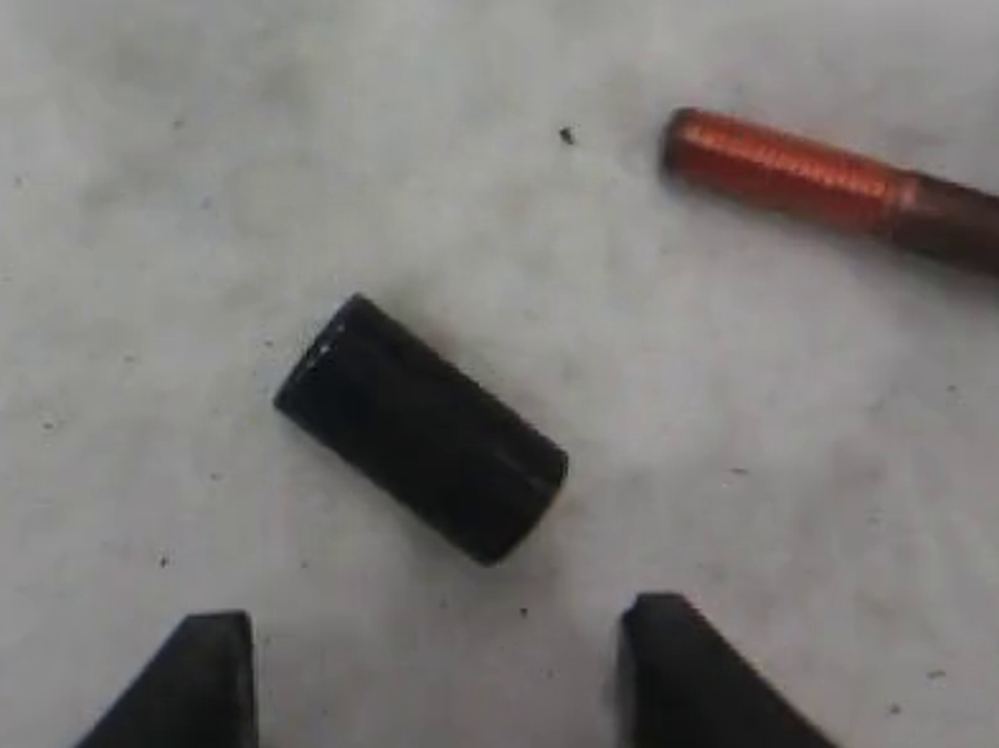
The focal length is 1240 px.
<question>Measure the loose black sleeve at (419, 427) for me, longest side.</question>
<answer>3 centimeters</answer>
<question>I want to know how far the loose black sleeve at (419, 427) is from the camera.</question>
<answer>15 centimeters</answer>
